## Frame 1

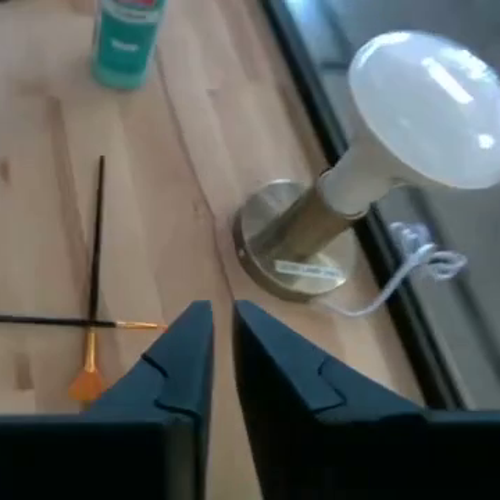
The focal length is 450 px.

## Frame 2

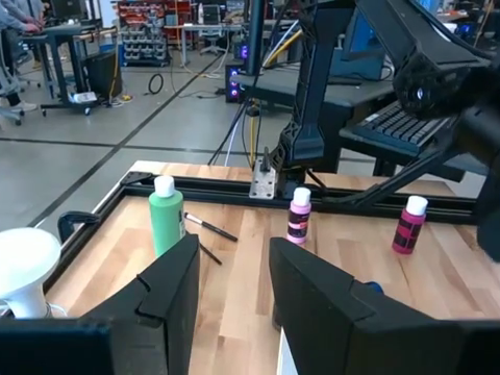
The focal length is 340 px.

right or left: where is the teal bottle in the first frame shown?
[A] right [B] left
[B] left
